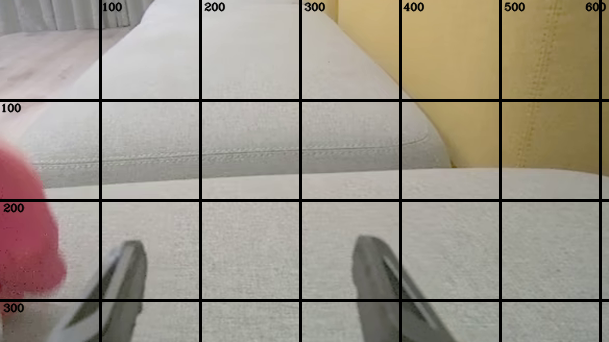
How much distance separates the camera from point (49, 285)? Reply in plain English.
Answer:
It's roughly 8.9 in from the lens.
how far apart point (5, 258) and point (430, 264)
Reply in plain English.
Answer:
Best guess: 8.8 in.
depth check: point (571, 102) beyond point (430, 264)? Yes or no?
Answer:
Yes.
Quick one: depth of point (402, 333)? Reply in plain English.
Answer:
Its depth is about 3.2 in.
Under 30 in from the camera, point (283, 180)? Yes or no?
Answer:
Yes.
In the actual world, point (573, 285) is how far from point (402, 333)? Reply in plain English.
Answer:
About 10.0 in apart.
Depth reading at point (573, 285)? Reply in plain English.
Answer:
It's 11.6 in away.
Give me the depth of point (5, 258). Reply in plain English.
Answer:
7.9 in, roughly.
